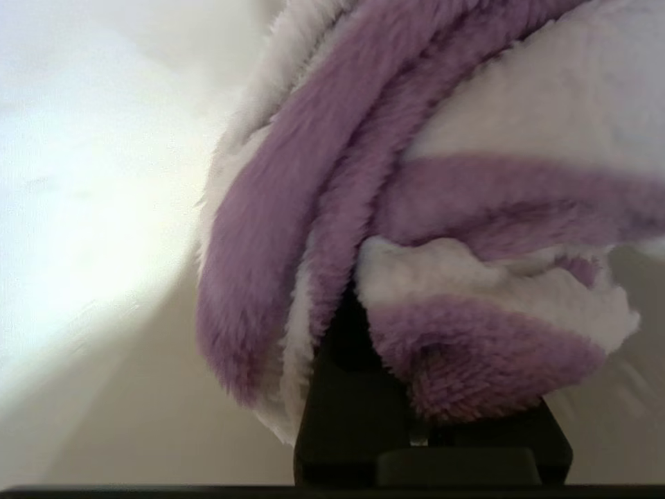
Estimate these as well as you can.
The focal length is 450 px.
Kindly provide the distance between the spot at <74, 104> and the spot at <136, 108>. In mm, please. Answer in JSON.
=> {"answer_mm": 19}
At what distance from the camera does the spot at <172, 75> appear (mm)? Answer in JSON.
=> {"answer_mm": 155}
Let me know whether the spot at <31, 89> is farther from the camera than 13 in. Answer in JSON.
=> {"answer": false}
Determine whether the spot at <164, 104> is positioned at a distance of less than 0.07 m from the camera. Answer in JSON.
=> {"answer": false}
